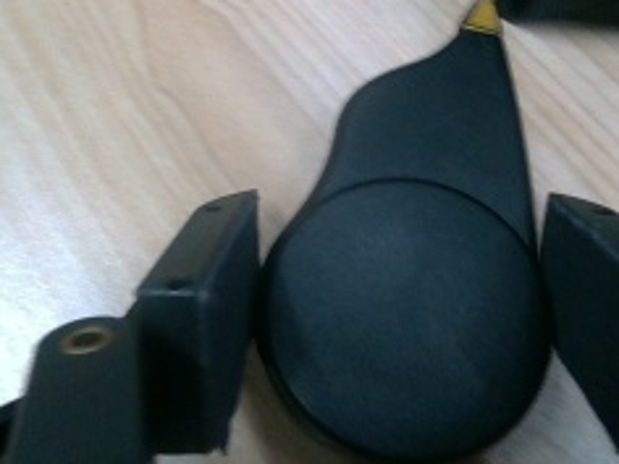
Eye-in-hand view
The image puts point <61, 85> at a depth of 129mm.
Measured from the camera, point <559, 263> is 87mm away.
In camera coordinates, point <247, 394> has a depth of 97mm.
